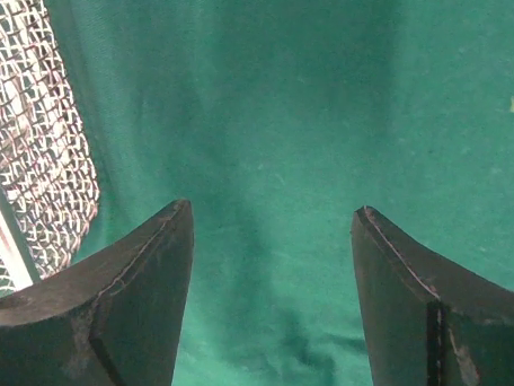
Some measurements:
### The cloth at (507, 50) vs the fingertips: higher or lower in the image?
Higher

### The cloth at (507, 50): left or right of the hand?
Right

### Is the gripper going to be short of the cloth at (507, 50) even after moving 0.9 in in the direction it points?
Yes

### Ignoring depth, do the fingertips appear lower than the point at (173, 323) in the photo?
No

